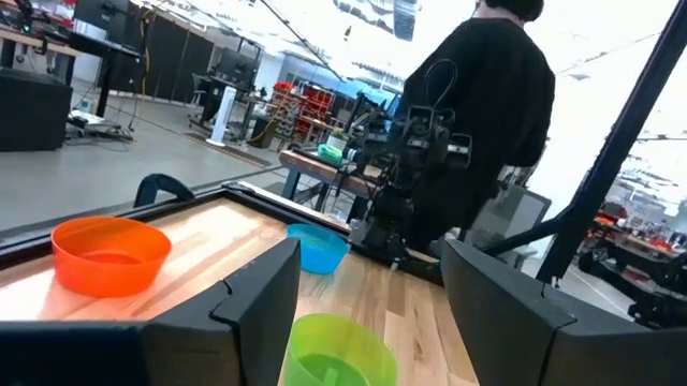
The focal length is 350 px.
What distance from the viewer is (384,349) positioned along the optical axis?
15.46 inches

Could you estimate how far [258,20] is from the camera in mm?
5227

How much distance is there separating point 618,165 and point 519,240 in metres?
0.228

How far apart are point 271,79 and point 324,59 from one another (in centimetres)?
87.9

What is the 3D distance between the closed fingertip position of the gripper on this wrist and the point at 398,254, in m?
0.708

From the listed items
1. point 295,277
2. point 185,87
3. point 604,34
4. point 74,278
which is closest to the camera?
point 295,277

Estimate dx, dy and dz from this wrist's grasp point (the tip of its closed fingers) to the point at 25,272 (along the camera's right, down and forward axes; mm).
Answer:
(-350, 63, 256)

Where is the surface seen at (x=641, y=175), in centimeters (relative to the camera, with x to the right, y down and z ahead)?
(352.8, -24.5, 409.9)

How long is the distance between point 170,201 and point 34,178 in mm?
2736

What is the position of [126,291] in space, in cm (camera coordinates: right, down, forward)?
(-24.5, 10.6, 38.4)

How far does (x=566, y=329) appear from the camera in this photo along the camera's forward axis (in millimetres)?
56

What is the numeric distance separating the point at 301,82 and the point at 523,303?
552.5 cm

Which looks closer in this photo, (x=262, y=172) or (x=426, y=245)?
(x=426, y=245)

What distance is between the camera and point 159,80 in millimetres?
4897

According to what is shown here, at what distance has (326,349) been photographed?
410 mm

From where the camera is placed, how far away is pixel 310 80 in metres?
5.333

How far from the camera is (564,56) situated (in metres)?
4.214

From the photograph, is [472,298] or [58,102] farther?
[58,102]

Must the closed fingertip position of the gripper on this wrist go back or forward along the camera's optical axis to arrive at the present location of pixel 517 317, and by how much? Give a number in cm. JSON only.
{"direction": "back", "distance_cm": 4.3}

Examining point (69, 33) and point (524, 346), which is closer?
point (524, 346)

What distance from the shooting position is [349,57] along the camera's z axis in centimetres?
525.8

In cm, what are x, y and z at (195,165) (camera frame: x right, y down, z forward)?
(-183.1, -37.0, 423.5)

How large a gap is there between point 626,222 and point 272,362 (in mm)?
5326

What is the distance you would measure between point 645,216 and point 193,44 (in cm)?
635.4

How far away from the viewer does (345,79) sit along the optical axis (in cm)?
531.5

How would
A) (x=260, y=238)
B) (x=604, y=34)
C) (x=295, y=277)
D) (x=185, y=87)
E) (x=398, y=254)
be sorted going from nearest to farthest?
1. (x=295, y=277)
2. (x=260, y=238)
3. (x=398, y=254)
4. (x=604, y=34)
5. (x=185, y=87)

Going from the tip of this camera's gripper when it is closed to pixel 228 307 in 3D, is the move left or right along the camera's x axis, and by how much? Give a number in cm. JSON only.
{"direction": "left", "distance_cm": 3.2}
